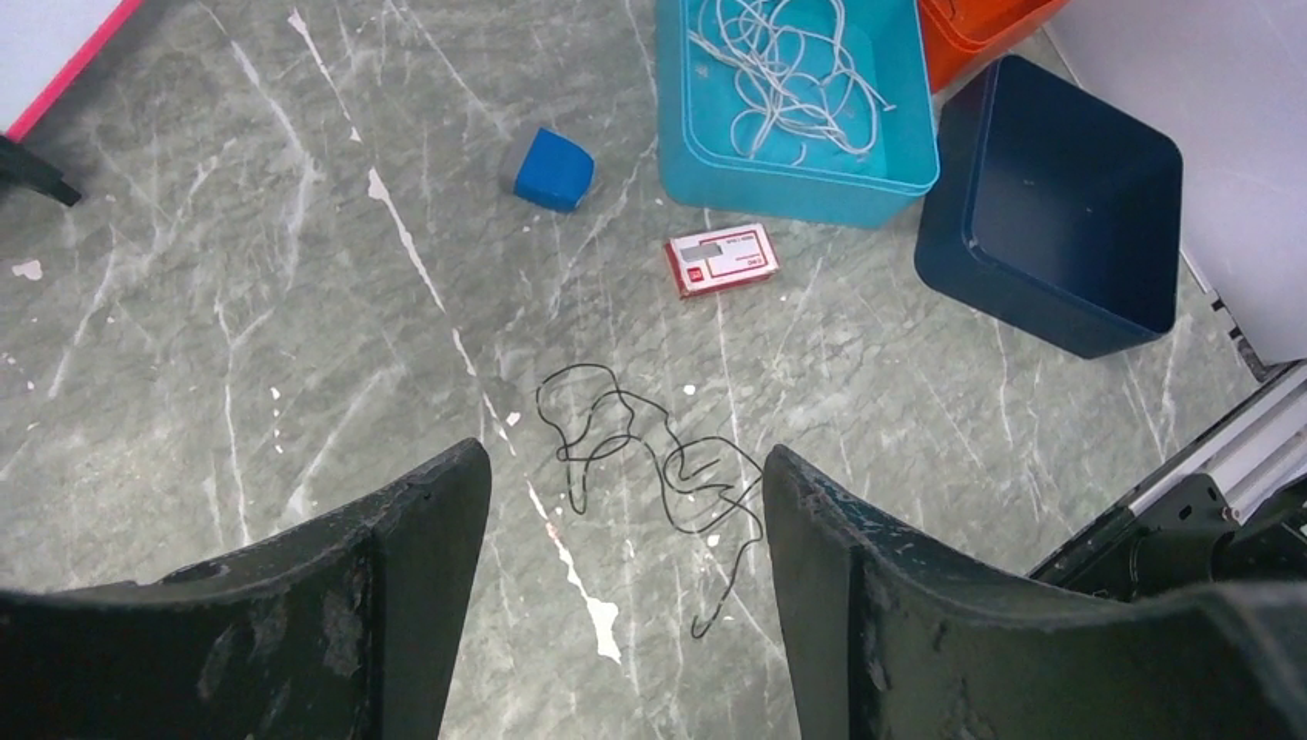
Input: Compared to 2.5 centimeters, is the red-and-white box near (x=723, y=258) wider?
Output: Yes
